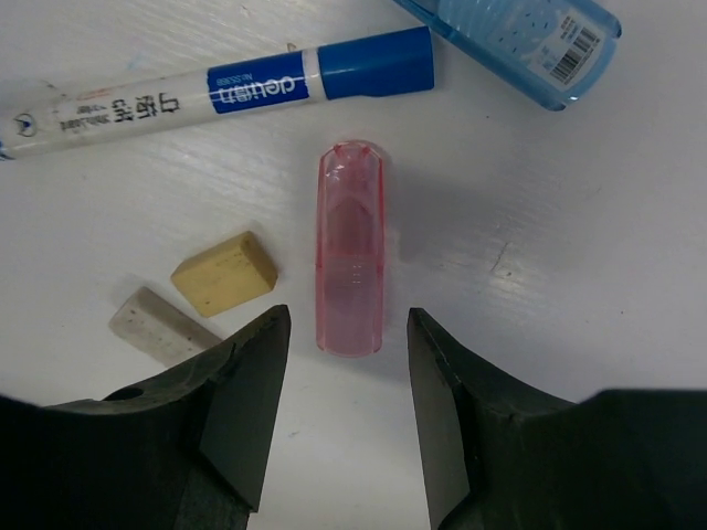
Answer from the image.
Where in the image can you see the blue-white marker pen?

(220, 94)

Please estimate how far point (63, 211) lies from point (567, 292). [inches] No need to be exact.

8 inches

which of point (324, 462) and the paler eraser block does the camera see from farther away

point (324, 462)

What's the camera depth reading for the pink stick? [inches] No need to be exact.

6 inches

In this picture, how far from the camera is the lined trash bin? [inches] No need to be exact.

I don't see any lined trash bin in this image.

